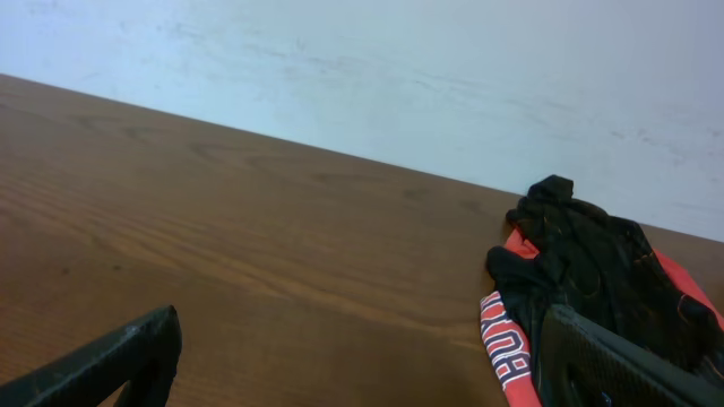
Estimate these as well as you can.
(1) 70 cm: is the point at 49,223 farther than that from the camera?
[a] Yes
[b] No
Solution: [b]
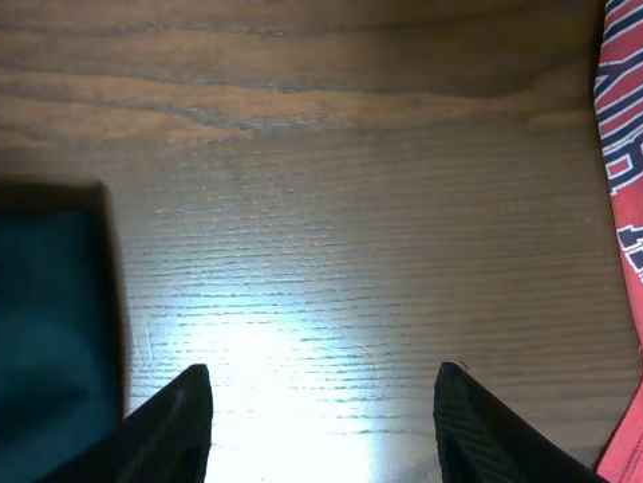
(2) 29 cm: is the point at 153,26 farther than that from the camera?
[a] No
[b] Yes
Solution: [a]
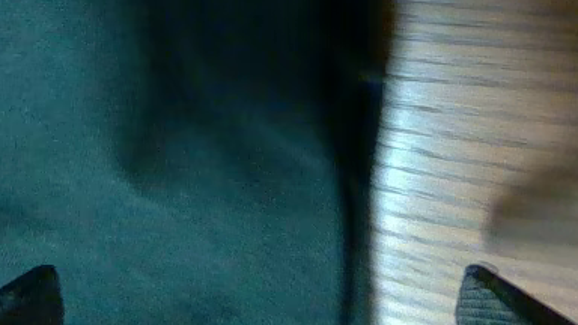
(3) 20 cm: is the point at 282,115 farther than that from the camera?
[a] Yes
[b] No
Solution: [b]
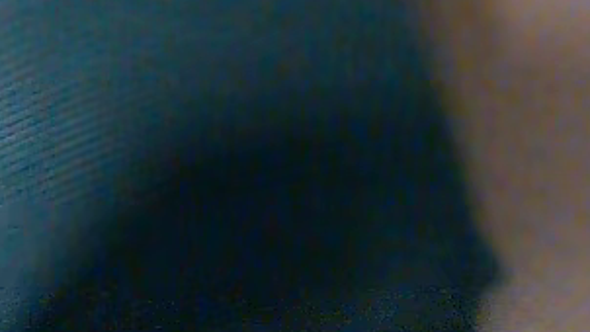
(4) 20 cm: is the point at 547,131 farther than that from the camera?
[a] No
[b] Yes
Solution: [a]
